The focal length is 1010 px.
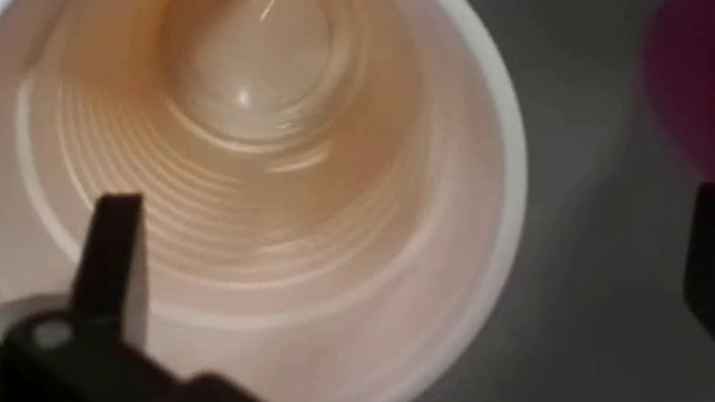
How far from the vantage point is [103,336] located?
109 mm

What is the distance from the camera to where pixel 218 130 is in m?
0.254

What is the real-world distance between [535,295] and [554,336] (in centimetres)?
1.4

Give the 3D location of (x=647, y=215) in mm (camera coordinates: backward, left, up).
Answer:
(-294, -79, -3)

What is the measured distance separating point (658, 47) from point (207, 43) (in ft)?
0.379

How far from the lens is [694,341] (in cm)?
30.7

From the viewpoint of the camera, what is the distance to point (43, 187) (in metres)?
0.197

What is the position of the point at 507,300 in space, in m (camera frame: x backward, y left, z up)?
(-0.300, -0.042, -0.028)

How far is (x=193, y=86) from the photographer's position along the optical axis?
9.93 inches

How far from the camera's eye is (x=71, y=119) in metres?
0.206

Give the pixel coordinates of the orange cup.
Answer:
[233,210]

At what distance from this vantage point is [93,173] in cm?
21.3

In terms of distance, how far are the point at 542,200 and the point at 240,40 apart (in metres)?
0.097

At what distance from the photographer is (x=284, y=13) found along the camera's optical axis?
9.93 inches
